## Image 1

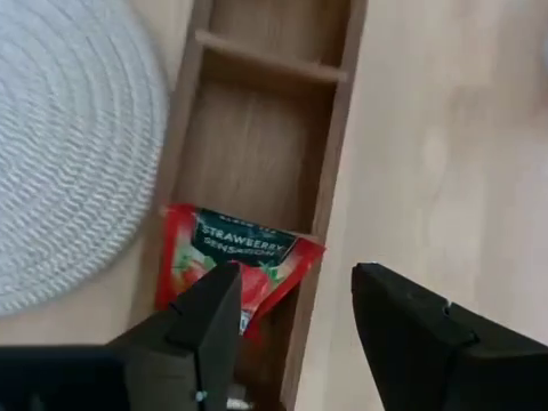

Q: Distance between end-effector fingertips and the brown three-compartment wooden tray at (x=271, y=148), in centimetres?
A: 10.3
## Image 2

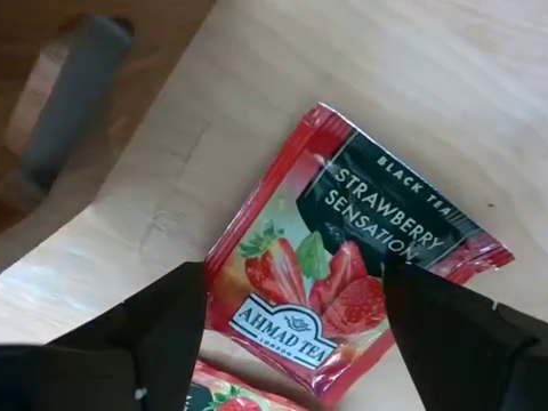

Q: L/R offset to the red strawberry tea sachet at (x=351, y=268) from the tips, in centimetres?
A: right by 1.4
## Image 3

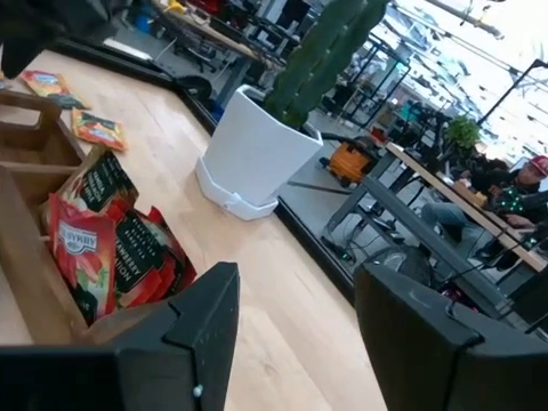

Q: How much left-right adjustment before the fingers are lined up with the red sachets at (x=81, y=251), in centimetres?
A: left by 11.3
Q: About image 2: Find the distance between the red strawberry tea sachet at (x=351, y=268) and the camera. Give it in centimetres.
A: 10.2
